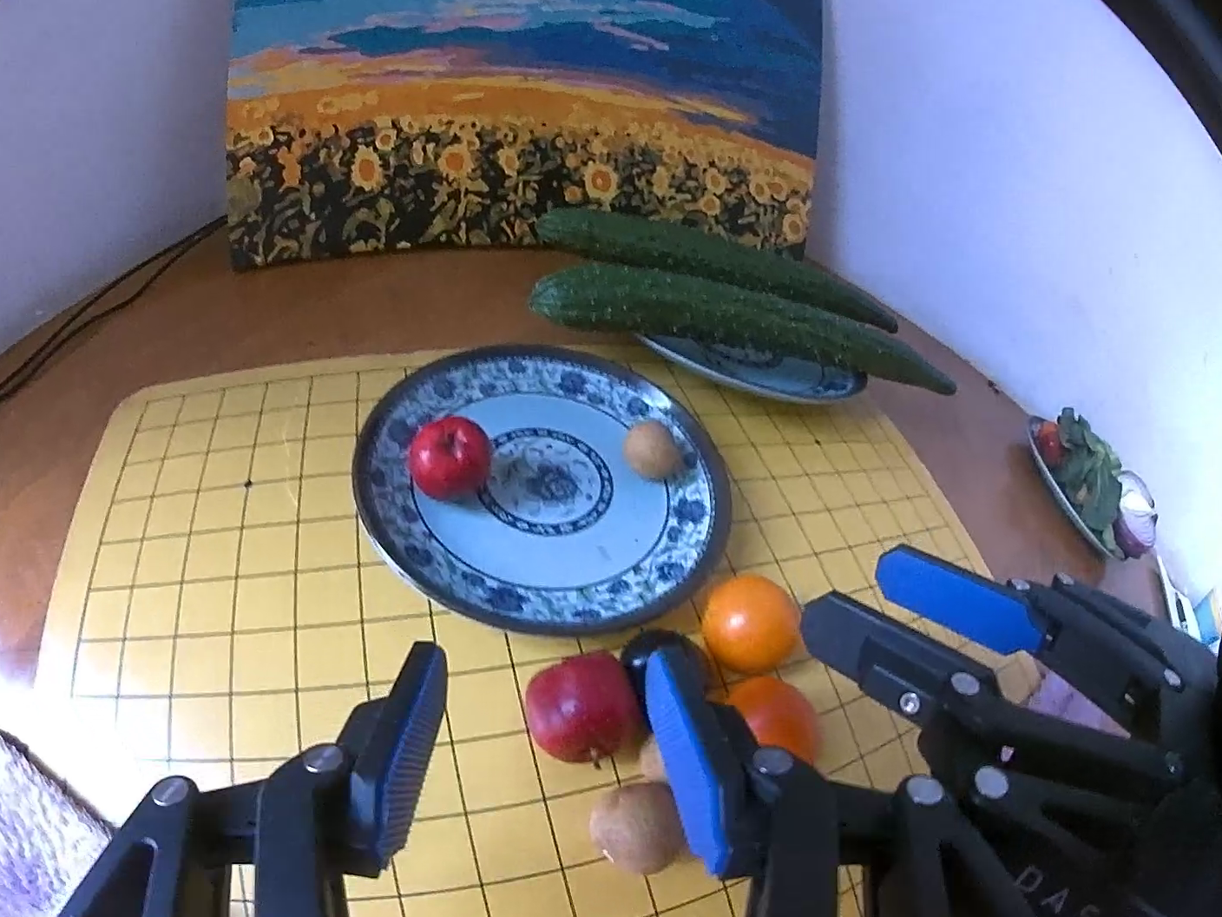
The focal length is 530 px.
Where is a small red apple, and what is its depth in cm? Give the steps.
Pixel: (451, 454)
Edges: (409, 471), (489, 445)
Size in pixels = √((489 − 409)² + (471 − 445)²) = 84 px
Real size ≈ 3.0 cm
Depth = focal length × real size / size in pixels = 530 × 3.0 / 84 = 18.9 cm
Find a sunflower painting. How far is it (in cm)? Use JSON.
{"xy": [427, 85], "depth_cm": 26.9}
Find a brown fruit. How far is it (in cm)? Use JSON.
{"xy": [634, 822], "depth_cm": 12.1}
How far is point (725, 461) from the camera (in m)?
0.242
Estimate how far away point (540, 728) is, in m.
0.136
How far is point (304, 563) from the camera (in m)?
0.178
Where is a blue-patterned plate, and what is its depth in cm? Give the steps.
Pixel: (567, 544)
Edges: (355, 453), (728, 528)
Size in pixels = √((728 − 355)² + (528 − 453)²) = 380 px
Real size ≈ 14.5 cm
Depth = focal length × real size / size in pixels = 530 × 14.5 / 380 = 20.2 cm
